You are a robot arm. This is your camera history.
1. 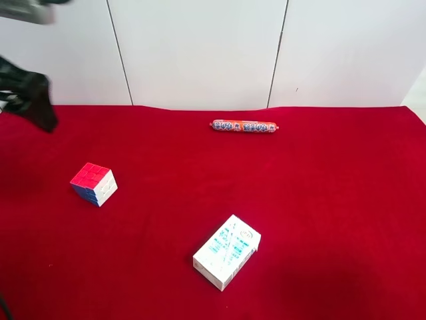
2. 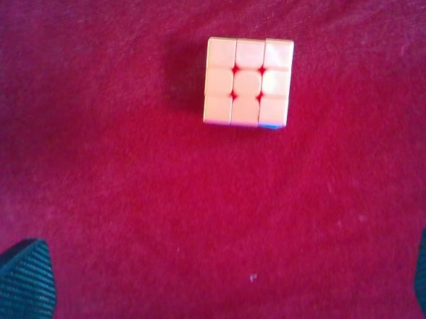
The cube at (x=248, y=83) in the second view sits 11.4 inches from the camera.
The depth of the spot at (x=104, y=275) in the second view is 14.9 inches.
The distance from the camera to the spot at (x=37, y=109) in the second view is 14.2 inches.
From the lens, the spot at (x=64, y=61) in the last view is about 13.9 inches away.
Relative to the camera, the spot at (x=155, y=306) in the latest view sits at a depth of 14.9 inches.
